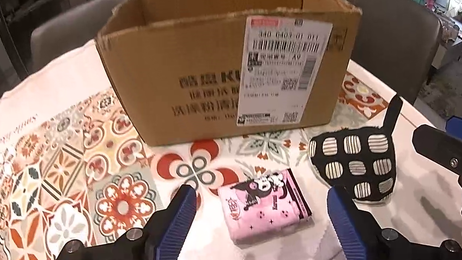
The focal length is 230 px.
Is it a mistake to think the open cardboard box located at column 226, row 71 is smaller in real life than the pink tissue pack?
yes
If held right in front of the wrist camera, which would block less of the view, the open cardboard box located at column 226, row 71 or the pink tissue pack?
the pink tissue pack
